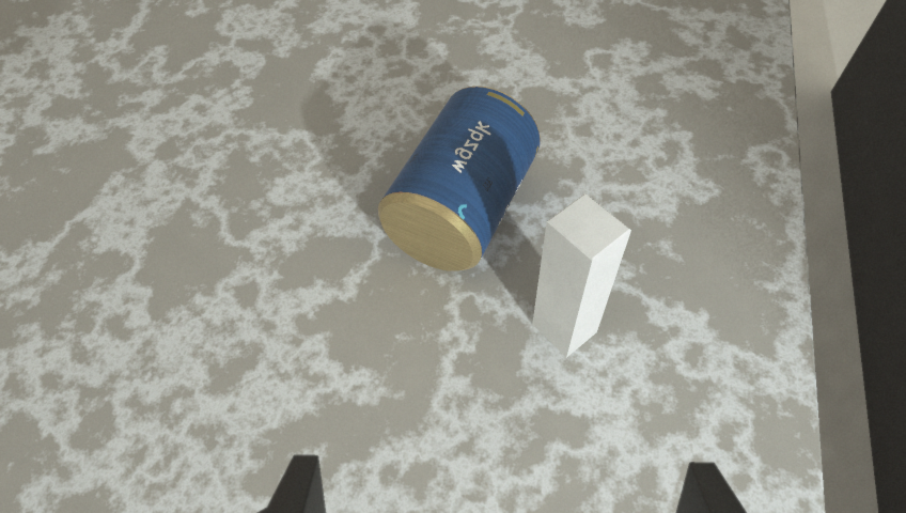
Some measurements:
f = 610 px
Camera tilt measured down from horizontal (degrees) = 57
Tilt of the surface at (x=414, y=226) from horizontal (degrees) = 90
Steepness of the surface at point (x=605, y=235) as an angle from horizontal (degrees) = 0
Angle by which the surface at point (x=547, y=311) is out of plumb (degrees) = 0
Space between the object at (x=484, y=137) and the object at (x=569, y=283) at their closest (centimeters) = 4.5
